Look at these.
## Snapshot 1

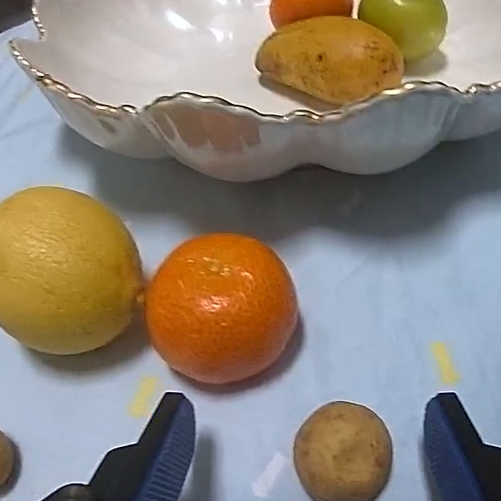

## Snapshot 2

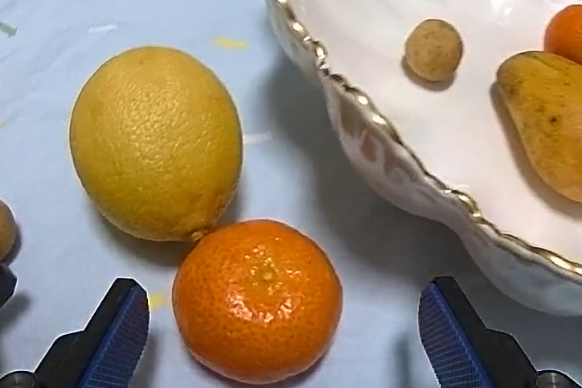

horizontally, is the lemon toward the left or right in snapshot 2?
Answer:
left
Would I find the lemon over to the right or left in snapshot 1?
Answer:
left
